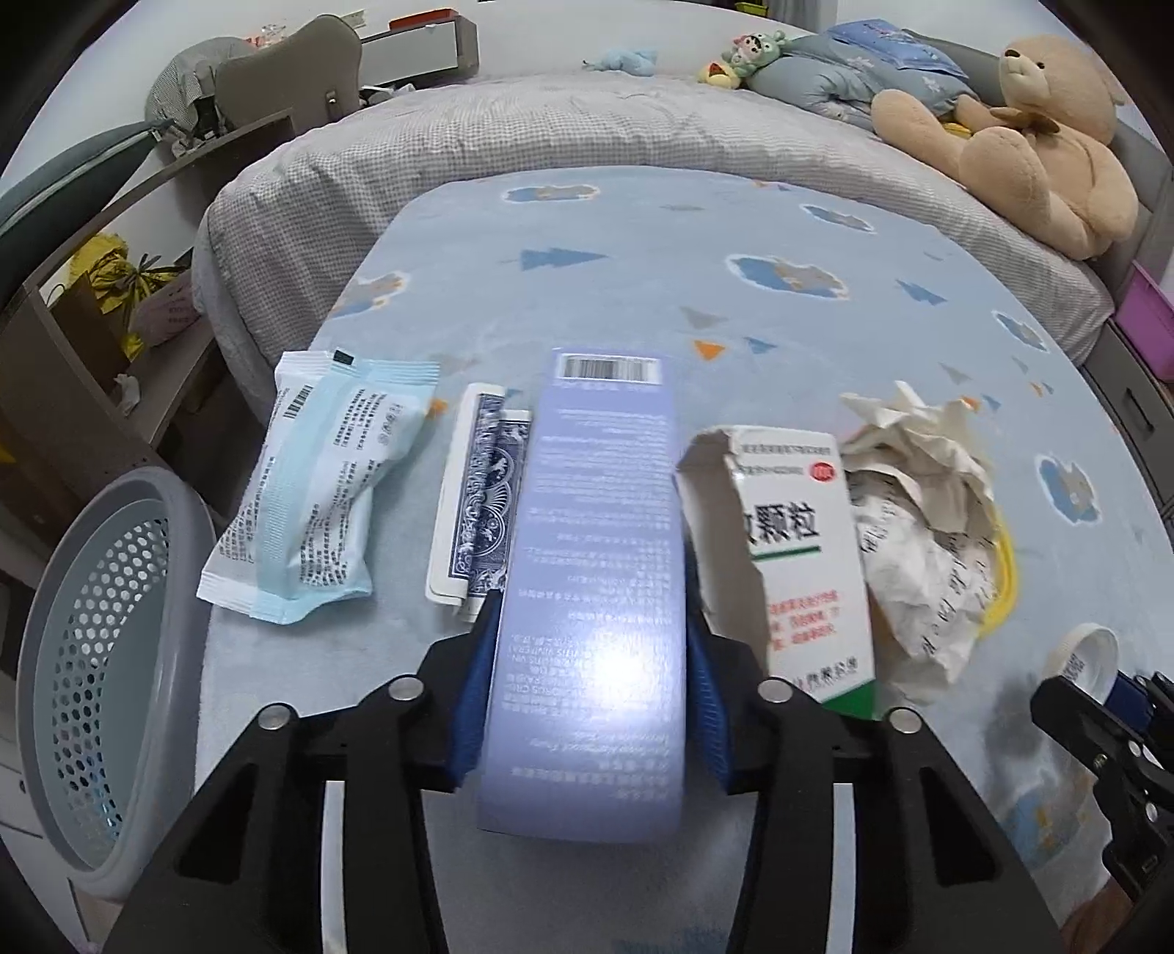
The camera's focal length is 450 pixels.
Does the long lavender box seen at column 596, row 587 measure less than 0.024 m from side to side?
No.

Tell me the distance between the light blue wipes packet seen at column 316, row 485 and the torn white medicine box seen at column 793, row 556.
0.139 m.

